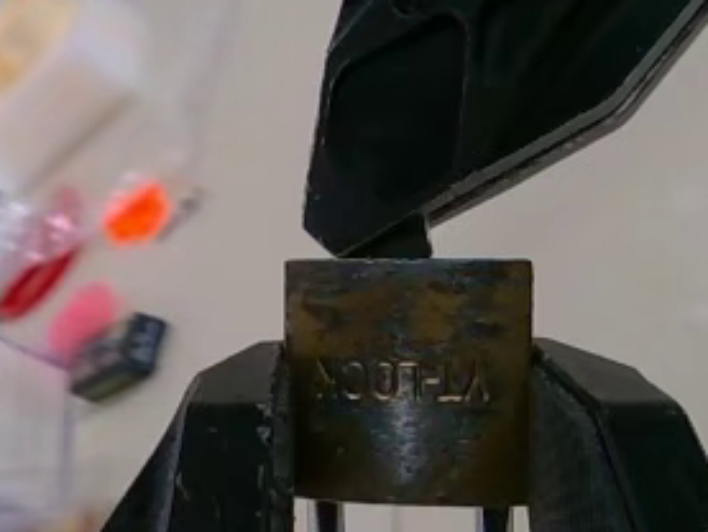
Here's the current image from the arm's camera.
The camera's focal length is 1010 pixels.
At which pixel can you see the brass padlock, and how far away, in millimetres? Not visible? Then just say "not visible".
x=410, y=382, 93mm
